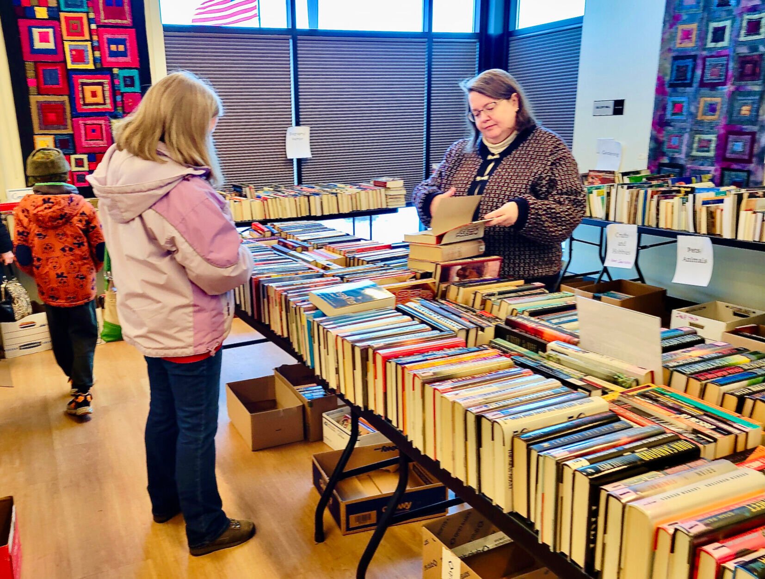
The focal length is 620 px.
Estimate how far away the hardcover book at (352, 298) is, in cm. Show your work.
Edge pixels: (312, 303), (390, 292)
Real size ≈ 26.0 cm
Size in pixels = √((390 − 312)² + (303 − 292)²) = 79 px
Depth = focal length × real size ÷ size in pixels = 620 × 26.0 ÷ 79 = 204.1 cm
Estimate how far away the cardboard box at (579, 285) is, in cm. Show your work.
Edge pixels: (560, 283), (594, 284)
Real size ≈ 25.5 cm
Size in pixels = √((594 − 560)² + (284 − 283)²) = 34 px
Depth = focal length × real size ÷ size in pixels = 620 × 25.5 ÷ 34 = 465.0 cm
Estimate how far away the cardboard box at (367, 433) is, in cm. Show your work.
Edge pixels: (323, 442), (382, 434)
Real size ≈ 28.6 cm
Size in pixels = √((382 − 323)² + (442 − 434)²) = 60 px
Depth = focal length × real size ÷ size in pixels = 620 × 28.6 ÷ 60 = 295.5 cm
